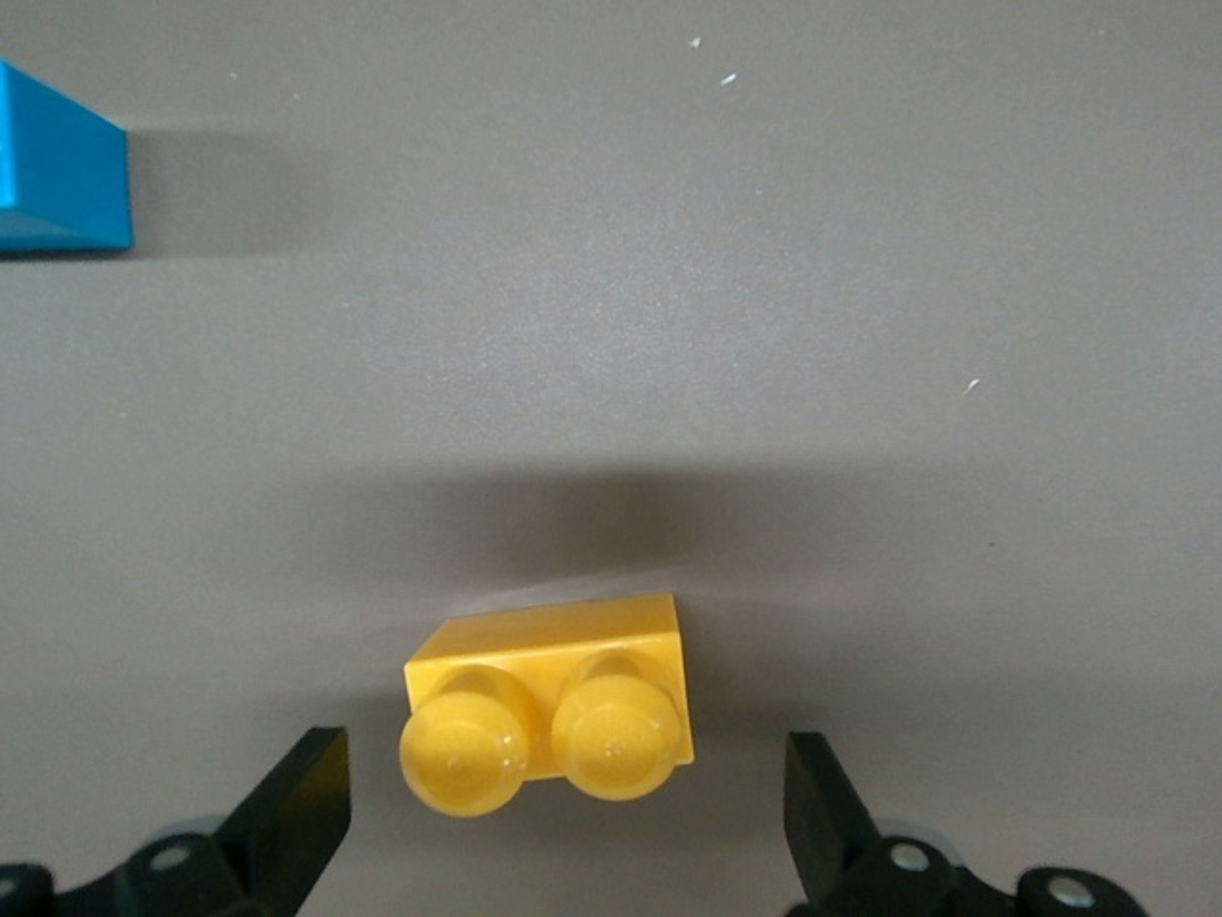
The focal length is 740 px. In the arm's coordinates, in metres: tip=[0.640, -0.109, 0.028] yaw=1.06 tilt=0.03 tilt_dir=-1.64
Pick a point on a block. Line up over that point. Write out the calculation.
Block: at (548, 703)
Spot straight below the gripper: (570, 746)
Gap right in the image ≈ -0.005 m
Gap up in the image ≈ 0.009 m
Image right, in the arm's axes = (cos(yaw), sin(yaw)) = (cos(1.06), sin(1.06)) = (0.489, 0.872)
Image up, in the arm's axes = (-sin(yaw), cos(yaw)) = (-0.872, 0.489)
Move = gap right · image right + gap up · image up = -0.005 · (0.489, 0.872) + 0.009 · (-0.872, 0.489) = (-0.010, 0.000) m
New position = tip + move = (0.640, -0.109) + (-0.010, 0.000) = (0.630, -0.109) m
Length of the move = √((-0.010)² + 0.000²) = 0.010 m
Lined up before moving (within 0.02 m)? 0.010 < 0.02, so yes
